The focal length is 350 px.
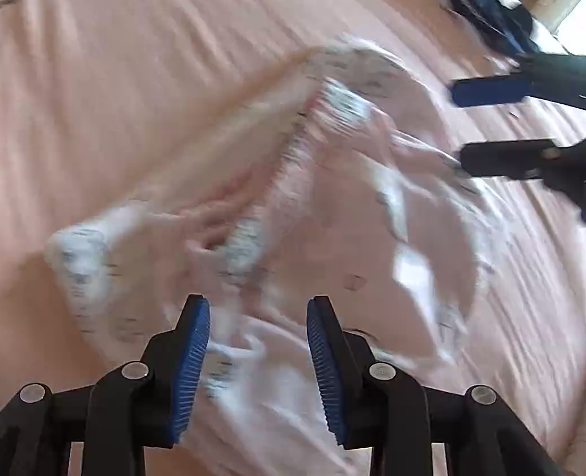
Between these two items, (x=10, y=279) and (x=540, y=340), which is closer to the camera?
(x=10, y=279)

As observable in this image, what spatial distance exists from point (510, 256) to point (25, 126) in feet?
0.90

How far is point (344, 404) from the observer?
0.252 feet

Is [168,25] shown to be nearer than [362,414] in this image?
No

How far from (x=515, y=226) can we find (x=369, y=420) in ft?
0.57

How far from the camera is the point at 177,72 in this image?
16.1 cm

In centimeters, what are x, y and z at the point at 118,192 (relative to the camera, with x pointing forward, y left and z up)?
(13.3, 7.3, 1.9)

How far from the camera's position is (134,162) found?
14.0 centimetres

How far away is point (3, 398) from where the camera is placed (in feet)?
0.30

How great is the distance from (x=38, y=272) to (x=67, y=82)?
3.96 inches

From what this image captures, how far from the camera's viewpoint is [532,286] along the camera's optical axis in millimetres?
179

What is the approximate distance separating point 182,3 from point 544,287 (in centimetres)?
29.5

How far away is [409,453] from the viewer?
0.06 metres

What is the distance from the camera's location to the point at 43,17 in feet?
0.48

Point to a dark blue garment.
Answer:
(494, 13)

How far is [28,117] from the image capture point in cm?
13.0

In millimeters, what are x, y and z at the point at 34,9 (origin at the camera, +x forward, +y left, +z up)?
(147, 168, 150)

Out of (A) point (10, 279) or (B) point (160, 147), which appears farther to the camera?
(B) point (160, 147)
